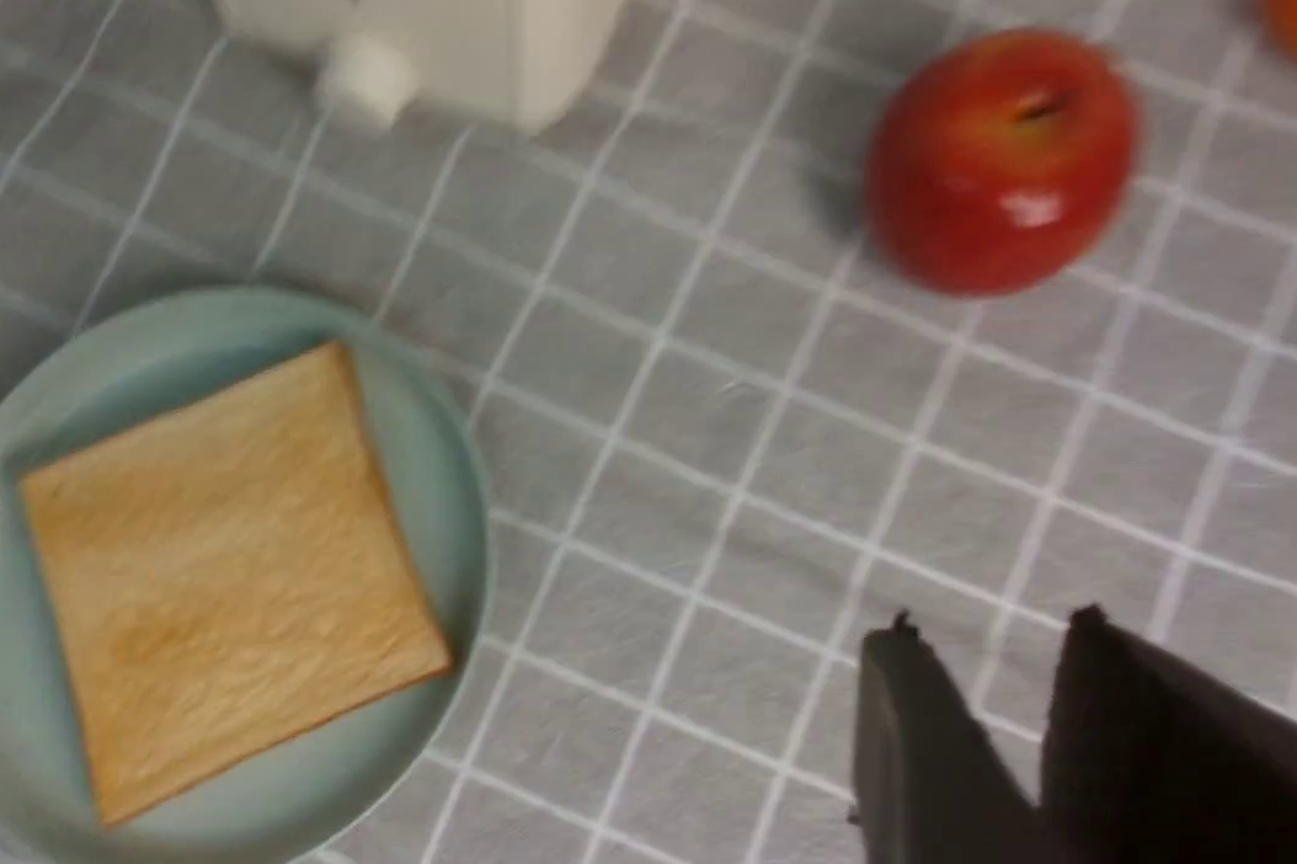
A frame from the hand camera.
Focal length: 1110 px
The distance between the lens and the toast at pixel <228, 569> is 34.7 centimeters.
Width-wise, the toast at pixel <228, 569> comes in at 10.9 centimeters.
